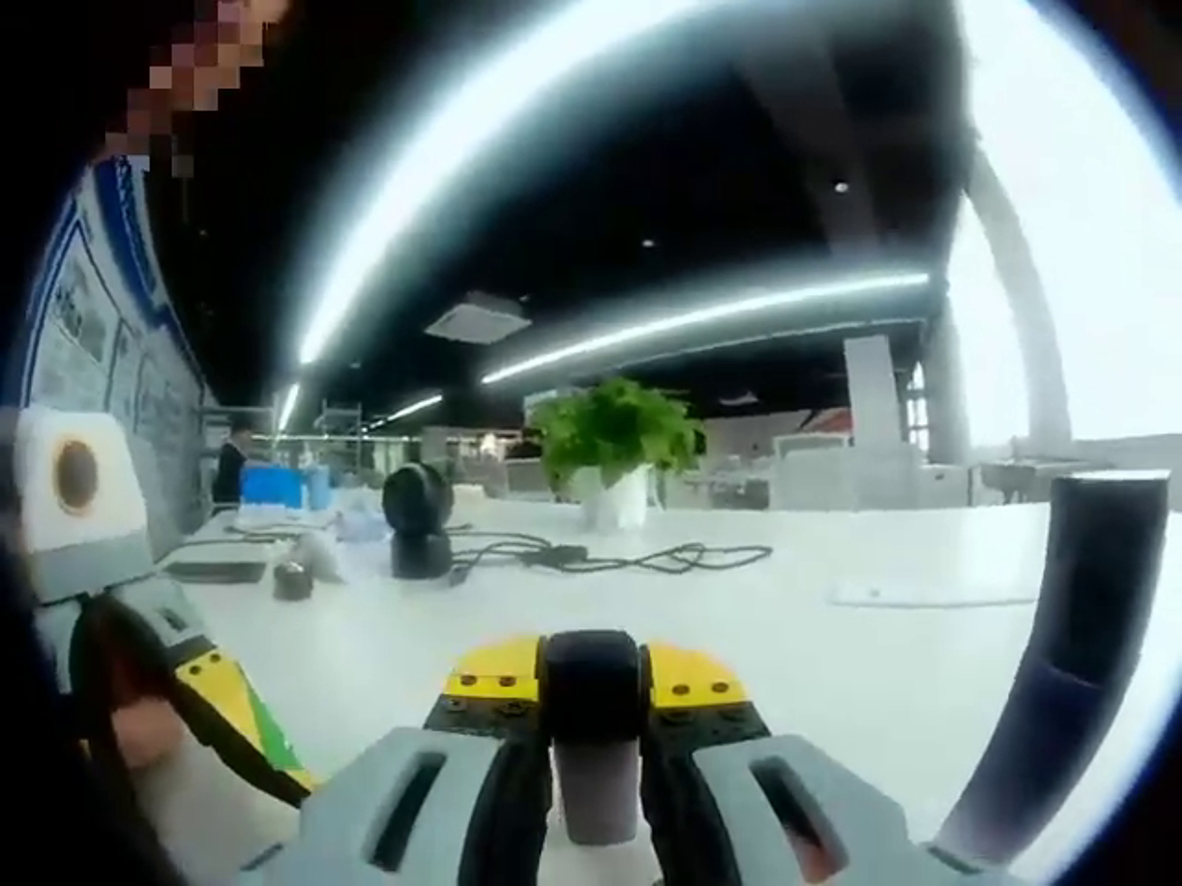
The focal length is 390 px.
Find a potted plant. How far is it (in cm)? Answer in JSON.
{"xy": [614, 432], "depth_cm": 75.3}
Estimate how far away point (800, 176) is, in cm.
192.1
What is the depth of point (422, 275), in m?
3.105
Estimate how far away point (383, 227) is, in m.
2.312
